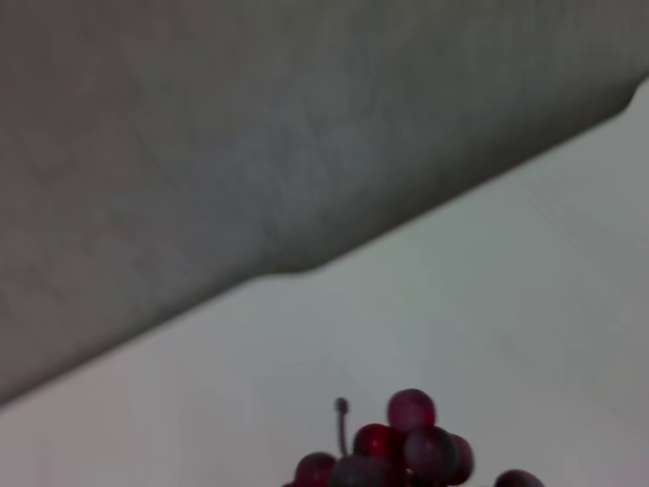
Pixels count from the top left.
(1) Depth estimate for the grey wall located at (255, 131), please. Use centimetres.
Solution: Maybe 40.0 centimeters.
(2) How far off is pixel (78, 363) from whoever took this picture in centimetres?
Solution: Maybe 47.1 centimeters.
(3) distance camera pixel (118, 76)
Use centimetres.
Solution: Its depth is about 33.3 centimeters.
(4) Tell me how far into the scene pixel (494, 355) sits, measured from the camera. Use centimetres.
Solution: That's 41.9 centimeters.
(5) Does pixel (334, 221) sit beyond the 100 centimeters mark from the camera? (yes/no)
Solution: No
(6) Estimate depth: pixel (528, 373). Use centimetres.
Solution: Approximately 40.8 centimeters.
(7) From this vantage point, how far off is pixel (227, 136) in centimetres?
Solution: 39.4 centimeters, roughly.
(8) I'd like the distance from the camera to pixel (201, 47). Use centimetres.
Solution: Roughly 34.3 centimeters.
